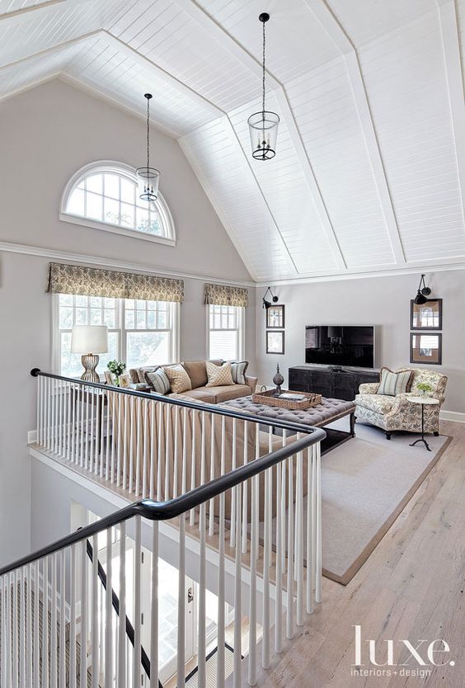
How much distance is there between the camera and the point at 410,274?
256 inches

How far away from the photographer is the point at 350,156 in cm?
534

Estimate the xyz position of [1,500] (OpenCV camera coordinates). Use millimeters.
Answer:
(-2762, 1866, 4398)

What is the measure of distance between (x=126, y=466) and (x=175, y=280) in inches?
153

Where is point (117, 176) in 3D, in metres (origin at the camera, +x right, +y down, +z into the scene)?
(-1.80, -2.61, 5.76)

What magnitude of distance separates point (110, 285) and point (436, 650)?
17.2ft

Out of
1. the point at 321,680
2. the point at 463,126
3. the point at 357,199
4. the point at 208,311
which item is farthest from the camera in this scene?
the point at 208,311

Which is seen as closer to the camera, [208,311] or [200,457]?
[200,457]

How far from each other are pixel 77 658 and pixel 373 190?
22.5 feet

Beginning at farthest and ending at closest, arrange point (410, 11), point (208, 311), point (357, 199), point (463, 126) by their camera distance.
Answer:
point (208, 311)
point (357, 199)
point (463, 126)
point (410, 11)

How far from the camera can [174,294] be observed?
6520mm

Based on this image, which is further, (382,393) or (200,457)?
(382,393)

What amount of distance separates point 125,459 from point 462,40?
5532mm

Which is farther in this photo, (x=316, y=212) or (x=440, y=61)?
(x=316, y=212)

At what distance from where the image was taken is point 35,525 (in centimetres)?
458

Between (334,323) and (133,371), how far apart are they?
4104 millimetres

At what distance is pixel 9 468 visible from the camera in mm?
4449

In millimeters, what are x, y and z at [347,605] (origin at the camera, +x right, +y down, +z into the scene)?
(639, 1449, 2045)

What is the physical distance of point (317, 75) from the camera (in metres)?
4.68

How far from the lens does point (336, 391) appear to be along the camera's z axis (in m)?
6.88

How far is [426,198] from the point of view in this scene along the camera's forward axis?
213 inches

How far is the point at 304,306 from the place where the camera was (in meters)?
7.87

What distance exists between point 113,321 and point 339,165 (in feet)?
13.7
